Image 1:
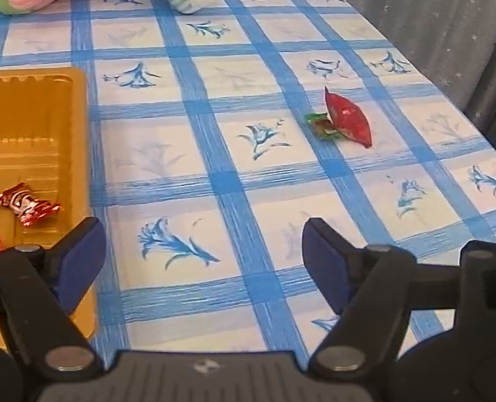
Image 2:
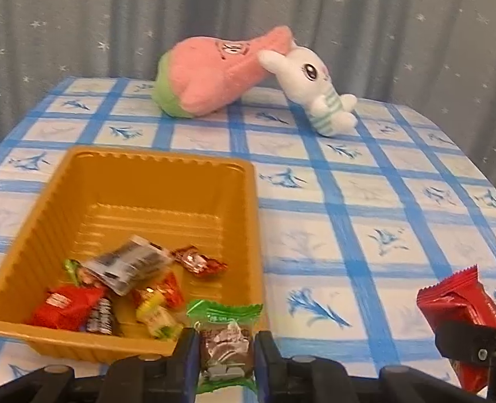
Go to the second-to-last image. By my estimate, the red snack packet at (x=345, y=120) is 45.7 centimetres from the camera.
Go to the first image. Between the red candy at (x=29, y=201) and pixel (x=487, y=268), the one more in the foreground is pixel (x=487, y=268).
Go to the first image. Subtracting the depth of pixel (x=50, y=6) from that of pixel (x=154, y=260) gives -22.8 centimetres.
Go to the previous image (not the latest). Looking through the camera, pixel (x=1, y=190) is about 36.2 centimetres away.
